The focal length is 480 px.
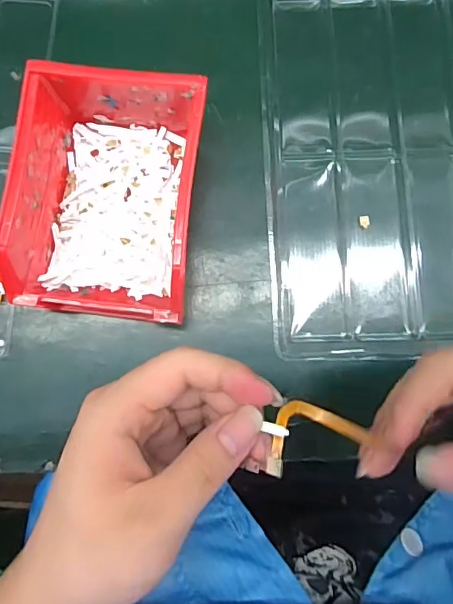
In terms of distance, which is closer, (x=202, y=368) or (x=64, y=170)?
(x=202, y=368)

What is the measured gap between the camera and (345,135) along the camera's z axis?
1.073 feet

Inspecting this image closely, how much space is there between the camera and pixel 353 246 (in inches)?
12.82

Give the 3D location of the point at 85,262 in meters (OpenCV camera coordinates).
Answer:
(-0.093, -0.027, 0.309)

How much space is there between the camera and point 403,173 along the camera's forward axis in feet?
1.074

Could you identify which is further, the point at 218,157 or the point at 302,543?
the point at 302,543

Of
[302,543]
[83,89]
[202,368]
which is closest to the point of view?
[202,368]

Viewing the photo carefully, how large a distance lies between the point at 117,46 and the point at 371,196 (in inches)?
8.51

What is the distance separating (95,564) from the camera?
0.630 feet

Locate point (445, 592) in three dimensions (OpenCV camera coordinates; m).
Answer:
(0.163, 0.212, 0.403)

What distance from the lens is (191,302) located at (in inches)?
12.65

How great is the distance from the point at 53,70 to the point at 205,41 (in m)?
0.131

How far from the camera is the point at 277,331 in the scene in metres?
0.321

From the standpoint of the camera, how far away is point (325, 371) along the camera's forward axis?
32.2cm

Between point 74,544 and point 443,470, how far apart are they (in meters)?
0.145

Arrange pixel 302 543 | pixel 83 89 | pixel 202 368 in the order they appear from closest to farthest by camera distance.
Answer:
1. pixel 202 368
2. pixel 83 89
3. pixel 302 543

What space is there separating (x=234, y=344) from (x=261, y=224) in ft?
0.270

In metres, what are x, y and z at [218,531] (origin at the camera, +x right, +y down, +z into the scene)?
(-0.008, 0.186, 0.431)

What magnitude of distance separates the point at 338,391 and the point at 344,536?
0.182m

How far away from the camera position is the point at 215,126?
0.332 meters

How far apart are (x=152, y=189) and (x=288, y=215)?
0.094m

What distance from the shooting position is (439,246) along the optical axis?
325 millimetres

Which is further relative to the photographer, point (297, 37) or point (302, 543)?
point (302, 543)
